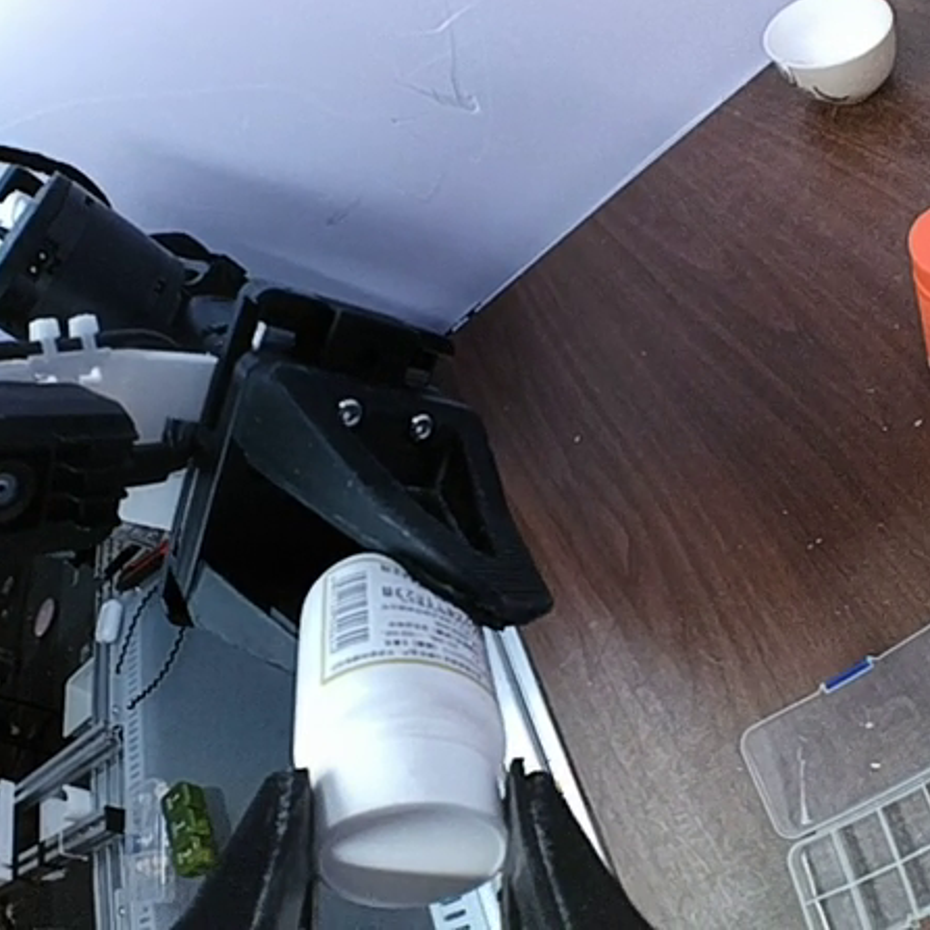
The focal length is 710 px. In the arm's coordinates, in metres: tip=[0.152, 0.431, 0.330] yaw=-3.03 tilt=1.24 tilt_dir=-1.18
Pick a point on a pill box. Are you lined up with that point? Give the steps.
Pill box: at (862, 772)
Where the gripper would land, going straight down: (409, 803)
Gap right in the picture ≈ 0.040 m
Gap up in the picture ≈ 0.029 m
Picture right, in the arm's axes = (cos(yaw), sin(yaw)) = (cos(-3.03), sin(-3.03)) = (-0.994, -0.111)
Picture up, in the arm's axes = (-sin(yaw), cos(yaw)) = (0.111, -0.994)
Move = gap right × picture right + gap up × picture up = 0.040 × (-0.994, -0.111) + 0.029 × (0.111, -0.994) = (-0.037, -0.033) m
New position = tip + move = (0.152, 0.431) + (-0.037, -0.033) = (0.115, 0.398) m
Distance to move = √((-0.037)² + (-0.033)²) = 0.050 m
Lined up (within 0.02 m)? 0.050 ≥ 0.02, so no
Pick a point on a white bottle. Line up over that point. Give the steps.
White bottle: at (400, 727)
Where the gripper would land, going straight down: (409, 803)
Gap right in the picture ≈ 0.007 m
Gap up in the picture ≈ 0.008 m
Picture right, in the arm's axes = (cos(yaw), sin(yaw)) = (cos(-3.03), sin(-3.03)) = (-0.994, -0.111)
Picture up, in the arm's axes = (-sin(yaw), cos(yaw)) = (0.111, -0.994)
Move = gap right × picture right + gap up × picture up = 0.007 × (-0.994, -0.111) + 0.008 × (0.111, -0.994) = (-0.006, -0.009) m
New position = tip + move = (0.152, 0.431) + (-0.006, -0.009) = (0.146, 0.422) m
Distance to move = √((-0.006)² + (-0.009)²) = 0.011 m
Already lined up (within 0.02 m)? 0.011 < 0.02, so yes
